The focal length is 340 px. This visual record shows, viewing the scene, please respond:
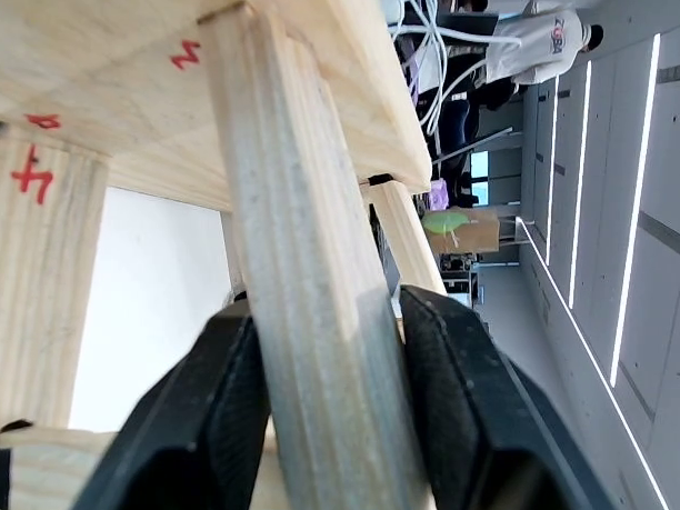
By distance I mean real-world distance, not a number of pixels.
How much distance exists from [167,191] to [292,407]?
0.189 m

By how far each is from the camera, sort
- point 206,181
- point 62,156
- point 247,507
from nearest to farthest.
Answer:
point 247,507 < point 62,156 < point 206,181

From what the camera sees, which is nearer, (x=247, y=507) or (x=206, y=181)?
(x=247, y=507)

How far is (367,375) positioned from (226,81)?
0.069m

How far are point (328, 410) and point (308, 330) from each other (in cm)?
1.5

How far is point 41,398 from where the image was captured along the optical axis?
115mm

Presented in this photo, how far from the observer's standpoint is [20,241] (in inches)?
4.62

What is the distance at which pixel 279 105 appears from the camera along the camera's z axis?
72 millimetres

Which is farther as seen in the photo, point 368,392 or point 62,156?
point 62,156

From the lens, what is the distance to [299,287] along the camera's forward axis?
0.217ft

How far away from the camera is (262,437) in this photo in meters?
0.069

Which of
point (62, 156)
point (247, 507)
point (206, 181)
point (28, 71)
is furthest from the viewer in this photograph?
point (206, 181)

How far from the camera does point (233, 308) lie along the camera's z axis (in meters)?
0.073

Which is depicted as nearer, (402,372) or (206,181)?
(402,372)

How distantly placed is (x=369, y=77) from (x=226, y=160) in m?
0.050

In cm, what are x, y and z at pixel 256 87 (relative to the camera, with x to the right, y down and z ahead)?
(-1.8, -3.5, 7.4)

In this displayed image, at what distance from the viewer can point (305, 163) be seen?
0.232 feet

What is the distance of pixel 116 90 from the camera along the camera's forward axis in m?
0.105

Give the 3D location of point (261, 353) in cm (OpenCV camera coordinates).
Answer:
(-1.6, 2.0, 6.7)

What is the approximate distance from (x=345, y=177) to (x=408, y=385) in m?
0.051

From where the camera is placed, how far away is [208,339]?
0.063 metres

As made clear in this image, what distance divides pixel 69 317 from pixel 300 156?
4.69 inches

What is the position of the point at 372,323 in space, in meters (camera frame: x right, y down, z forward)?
(0.007, 0.015, 0.071)
